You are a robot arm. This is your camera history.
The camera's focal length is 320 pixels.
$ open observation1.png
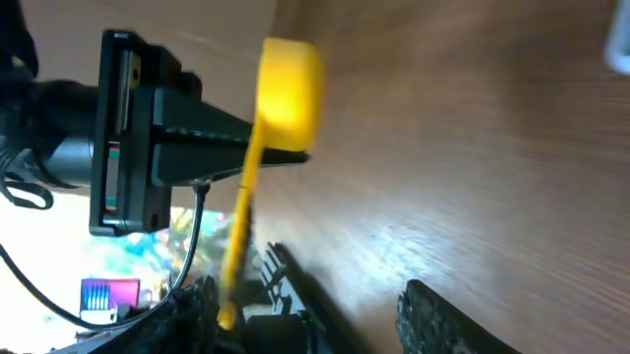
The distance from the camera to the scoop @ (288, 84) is 155mm.
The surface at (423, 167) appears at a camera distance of 266mm.
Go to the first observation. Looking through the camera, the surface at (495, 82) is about 218mm away.
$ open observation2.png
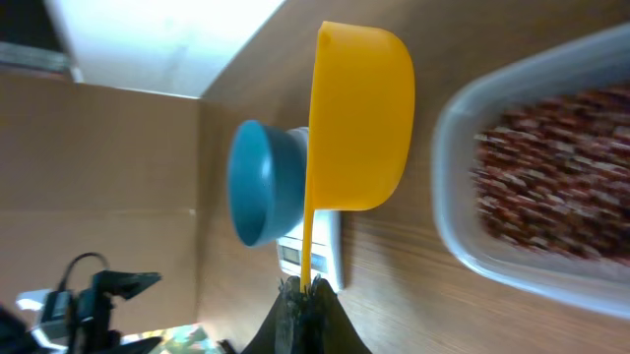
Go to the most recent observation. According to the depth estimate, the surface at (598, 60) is 144mm from the camera.
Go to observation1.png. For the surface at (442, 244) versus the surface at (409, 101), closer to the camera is the surface at (442, 244).
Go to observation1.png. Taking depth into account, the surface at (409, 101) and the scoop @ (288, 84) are 173mm apart.
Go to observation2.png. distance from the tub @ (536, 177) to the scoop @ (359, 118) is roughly 146mm
